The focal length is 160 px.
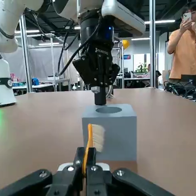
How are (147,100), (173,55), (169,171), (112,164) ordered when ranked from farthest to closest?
(173,55), (147,100), (112,164), (169,171)

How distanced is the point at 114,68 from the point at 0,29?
2.392 feet

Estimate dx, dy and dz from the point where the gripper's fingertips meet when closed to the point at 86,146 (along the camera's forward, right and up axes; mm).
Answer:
(113, -10, -26)

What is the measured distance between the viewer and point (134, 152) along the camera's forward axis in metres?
0.27

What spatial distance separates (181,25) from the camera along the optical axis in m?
1.76

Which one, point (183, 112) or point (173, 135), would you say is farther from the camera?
point (183, 112)

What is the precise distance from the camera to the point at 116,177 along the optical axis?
3.92 inches

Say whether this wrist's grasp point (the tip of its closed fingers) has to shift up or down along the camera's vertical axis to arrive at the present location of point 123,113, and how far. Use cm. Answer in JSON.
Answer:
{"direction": "up", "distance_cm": 2.9}

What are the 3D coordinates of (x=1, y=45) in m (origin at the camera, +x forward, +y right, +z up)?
(0.810, -0.499, 0.273)

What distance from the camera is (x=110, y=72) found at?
1.172 ft

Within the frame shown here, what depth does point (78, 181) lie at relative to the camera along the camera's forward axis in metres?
0.11

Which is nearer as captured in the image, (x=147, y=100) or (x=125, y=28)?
(x=125, y=28)

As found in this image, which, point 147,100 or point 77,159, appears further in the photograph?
point 147,100

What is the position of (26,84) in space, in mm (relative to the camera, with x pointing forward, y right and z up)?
(1527, -693, 133)

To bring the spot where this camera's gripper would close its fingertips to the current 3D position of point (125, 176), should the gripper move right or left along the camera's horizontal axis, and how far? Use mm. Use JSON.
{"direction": "right", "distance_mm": 27}

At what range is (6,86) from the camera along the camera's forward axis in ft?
2.73

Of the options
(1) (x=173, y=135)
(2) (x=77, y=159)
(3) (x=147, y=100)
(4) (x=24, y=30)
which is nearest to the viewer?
(2) (x=77, y=159)

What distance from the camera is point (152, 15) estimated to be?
1312 millimetres

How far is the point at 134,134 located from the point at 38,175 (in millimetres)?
186

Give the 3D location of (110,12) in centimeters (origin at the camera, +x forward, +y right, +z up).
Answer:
(25.6, 2.1, 13.9)

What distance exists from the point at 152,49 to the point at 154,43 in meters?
0.06

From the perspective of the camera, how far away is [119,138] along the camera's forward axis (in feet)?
0.85

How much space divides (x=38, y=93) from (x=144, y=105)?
990mm

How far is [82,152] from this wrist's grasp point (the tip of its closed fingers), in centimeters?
2.3

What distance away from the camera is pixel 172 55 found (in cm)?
204.7

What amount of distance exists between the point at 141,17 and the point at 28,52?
1433 millimetres

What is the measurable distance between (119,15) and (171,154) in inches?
10.25
